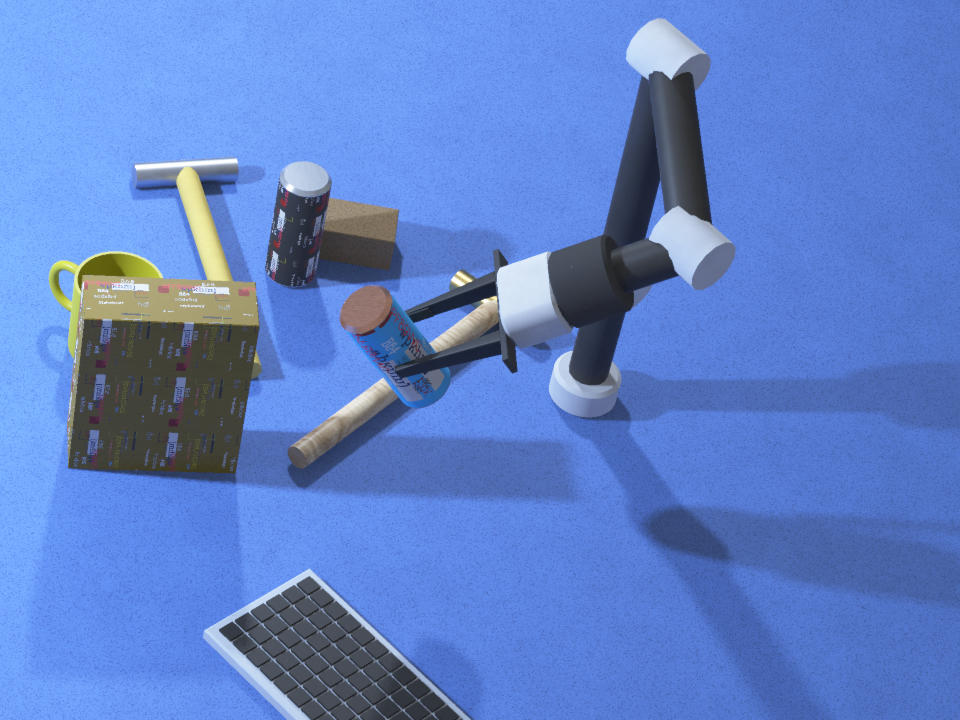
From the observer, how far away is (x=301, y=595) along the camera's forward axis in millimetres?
2838

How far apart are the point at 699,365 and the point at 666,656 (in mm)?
405

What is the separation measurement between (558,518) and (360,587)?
0.739ft

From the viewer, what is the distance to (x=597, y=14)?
3576mm

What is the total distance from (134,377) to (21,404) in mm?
180

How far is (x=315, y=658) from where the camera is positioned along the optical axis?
9.144 ft

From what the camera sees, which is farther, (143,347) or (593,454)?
(593,454)

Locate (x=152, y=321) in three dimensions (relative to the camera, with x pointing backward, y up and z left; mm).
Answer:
(-2800, 35, 300)

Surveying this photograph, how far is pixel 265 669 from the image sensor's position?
276.8 centimetres

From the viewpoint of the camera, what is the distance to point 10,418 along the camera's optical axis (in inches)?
116.51

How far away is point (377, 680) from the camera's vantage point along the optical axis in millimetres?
2784

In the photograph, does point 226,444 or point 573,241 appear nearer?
point 226,444

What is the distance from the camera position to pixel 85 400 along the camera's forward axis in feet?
9.389

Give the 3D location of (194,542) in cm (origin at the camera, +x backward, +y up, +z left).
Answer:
(-288.5, -17.2, 27.0)

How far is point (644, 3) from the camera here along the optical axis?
360.6cm

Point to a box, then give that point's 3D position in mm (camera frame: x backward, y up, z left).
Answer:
(161, 374), at (-2849, -14, 297)

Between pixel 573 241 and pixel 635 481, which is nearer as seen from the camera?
pixel 635 481

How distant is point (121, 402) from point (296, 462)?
19.8 centimetres
